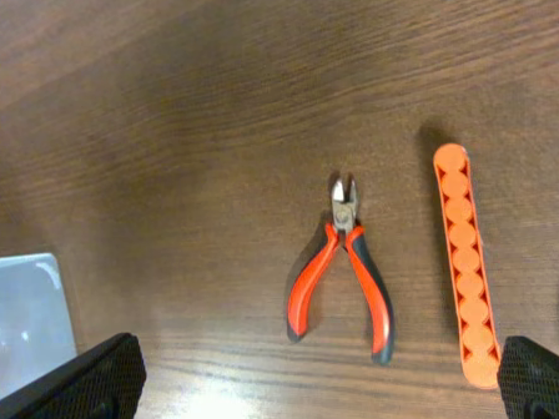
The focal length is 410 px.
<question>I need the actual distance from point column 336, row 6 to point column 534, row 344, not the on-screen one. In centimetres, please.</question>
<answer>Approx. 21.9 centimetres</answer>
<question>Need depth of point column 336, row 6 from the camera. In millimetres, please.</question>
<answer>Approx. 239 millimetres</answer>
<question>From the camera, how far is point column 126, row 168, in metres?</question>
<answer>Approx. 0.347 metres</answer>
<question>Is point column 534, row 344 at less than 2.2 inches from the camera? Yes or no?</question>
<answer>No</answer>
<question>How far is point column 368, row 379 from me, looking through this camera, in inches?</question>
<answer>Approx. 9.8 inches</answer>
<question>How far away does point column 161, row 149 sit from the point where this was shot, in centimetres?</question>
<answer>Approx. 32.5 centimetres</answer>
